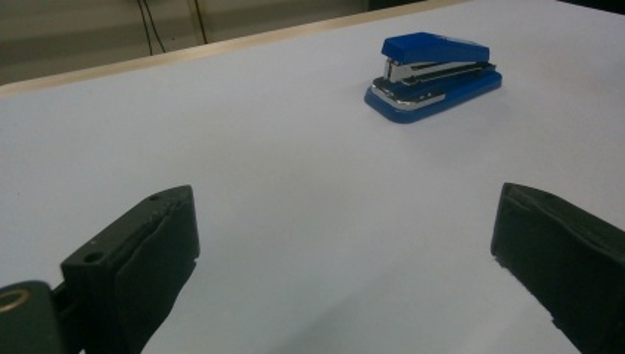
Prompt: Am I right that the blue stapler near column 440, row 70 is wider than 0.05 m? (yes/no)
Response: Yes.

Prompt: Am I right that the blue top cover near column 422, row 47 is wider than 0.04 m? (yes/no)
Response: No.

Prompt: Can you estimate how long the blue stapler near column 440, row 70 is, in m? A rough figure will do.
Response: 0.11

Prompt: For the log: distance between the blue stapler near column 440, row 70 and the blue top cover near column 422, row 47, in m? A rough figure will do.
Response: 0.04

